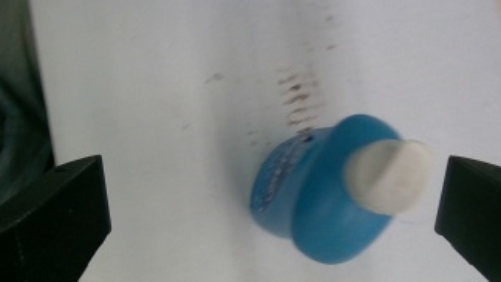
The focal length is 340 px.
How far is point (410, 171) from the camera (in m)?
0.138
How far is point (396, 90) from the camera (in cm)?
35.6
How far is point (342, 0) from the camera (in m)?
0.360
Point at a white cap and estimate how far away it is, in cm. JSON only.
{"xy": [387, 175], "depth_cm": 13.9}
